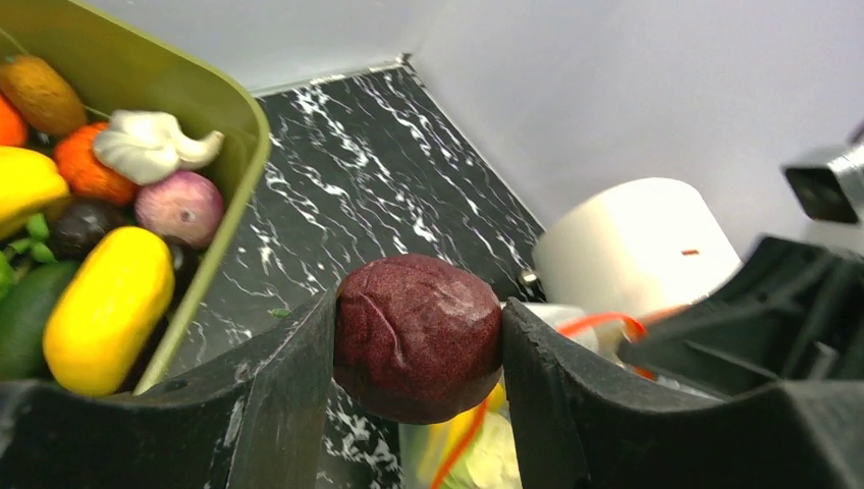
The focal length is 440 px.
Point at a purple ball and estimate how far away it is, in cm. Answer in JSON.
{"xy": [412, 315], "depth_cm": 12.6}
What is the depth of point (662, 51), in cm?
61.8
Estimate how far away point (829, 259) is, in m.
0.229
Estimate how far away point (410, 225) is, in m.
0.638
